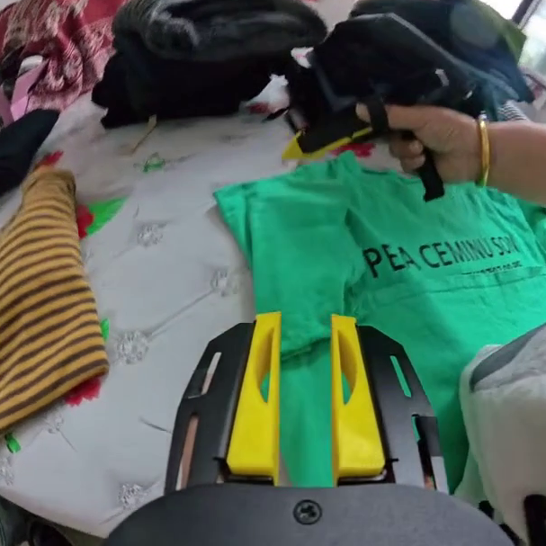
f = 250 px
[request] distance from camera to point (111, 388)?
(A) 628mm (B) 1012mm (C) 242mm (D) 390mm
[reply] C
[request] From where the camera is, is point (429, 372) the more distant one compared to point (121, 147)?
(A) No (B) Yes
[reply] A
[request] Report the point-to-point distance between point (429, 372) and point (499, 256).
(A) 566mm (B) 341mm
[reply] B
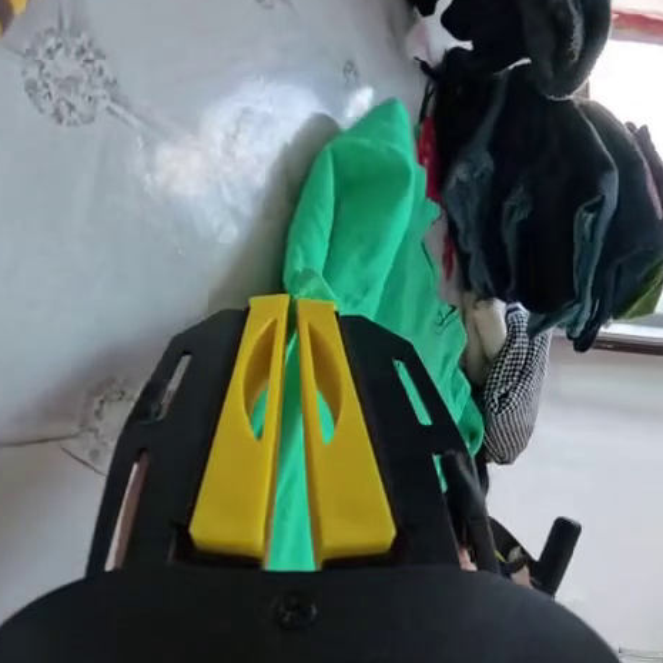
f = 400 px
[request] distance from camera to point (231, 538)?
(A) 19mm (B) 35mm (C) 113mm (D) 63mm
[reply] D
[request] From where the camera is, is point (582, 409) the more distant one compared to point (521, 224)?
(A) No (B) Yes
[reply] B
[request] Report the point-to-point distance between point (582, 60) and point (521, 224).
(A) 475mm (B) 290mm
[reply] B
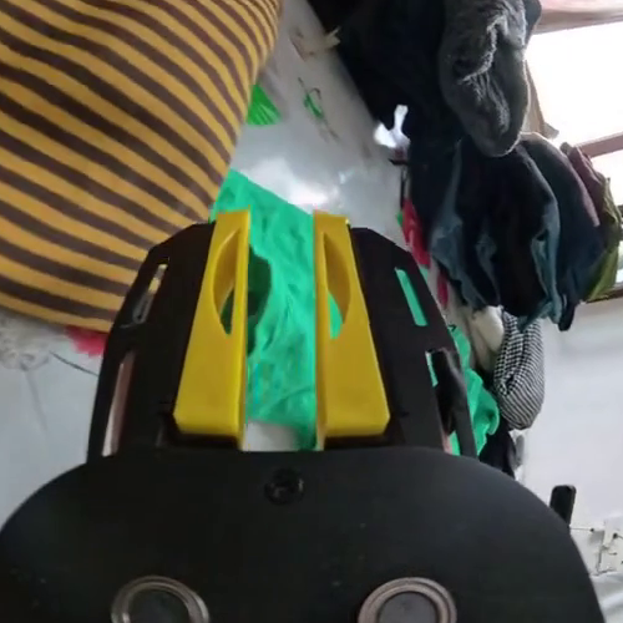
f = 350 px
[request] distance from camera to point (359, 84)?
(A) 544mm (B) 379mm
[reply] A
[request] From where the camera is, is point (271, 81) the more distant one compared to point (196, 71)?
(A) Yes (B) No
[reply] A
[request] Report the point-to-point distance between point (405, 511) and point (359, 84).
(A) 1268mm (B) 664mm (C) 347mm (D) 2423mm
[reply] B
